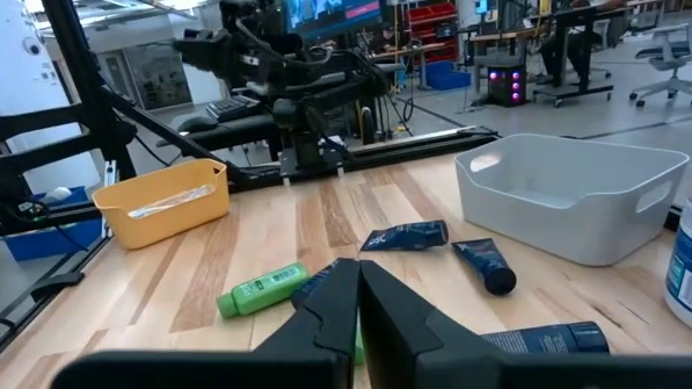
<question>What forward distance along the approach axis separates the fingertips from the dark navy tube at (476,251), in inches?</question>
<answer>Around 10.0 inches to go.</answer>
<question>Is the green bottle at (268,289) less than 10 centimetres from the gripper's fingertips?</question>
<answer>no</answer>
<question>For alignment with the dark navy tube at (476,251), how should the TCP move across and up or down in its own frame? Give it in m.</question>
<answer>Move the gripper 0.150 metres to the right and 0.120 metres down.</answer>
